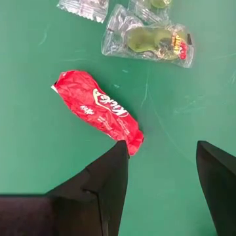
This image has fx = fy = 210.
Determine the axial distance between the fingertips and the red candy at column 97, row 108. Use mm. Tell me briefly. Roughly 63 mm.
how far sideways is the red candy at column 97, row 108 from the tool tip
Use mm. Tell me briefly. 45 mm to the left, more or less.
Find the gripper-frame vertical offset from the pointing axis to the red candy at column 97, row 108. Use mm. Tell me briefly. Nudge it 4 mm up.
